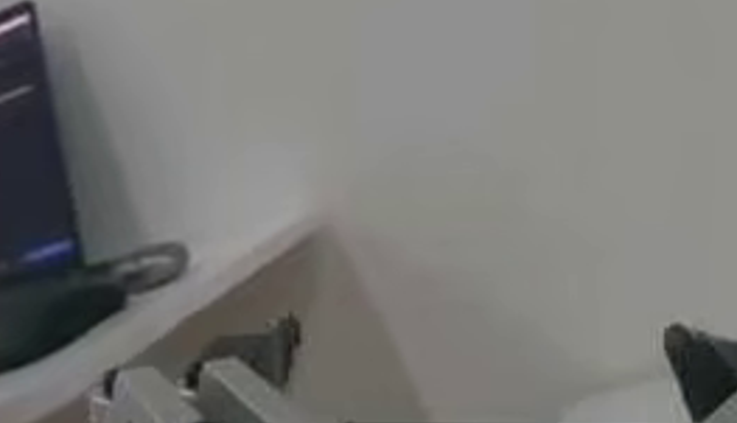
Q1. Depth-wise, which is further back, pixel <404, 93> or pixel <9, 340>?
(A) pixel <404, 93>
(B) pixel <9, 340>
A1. A

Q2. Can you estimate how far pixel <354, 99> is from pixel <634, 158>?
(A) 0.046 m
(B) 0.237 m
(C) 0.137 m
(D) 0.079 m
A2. B

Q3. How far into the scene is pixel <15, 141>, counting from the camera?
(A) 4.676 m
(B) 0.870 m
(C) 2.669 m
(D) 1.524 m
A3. B

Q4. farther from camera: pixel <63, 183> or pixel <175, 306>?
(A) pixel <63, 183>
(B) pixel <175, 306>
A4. A

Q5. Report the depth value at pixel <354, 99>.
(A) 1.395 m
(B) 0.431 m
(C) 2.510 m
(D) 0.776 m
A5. D

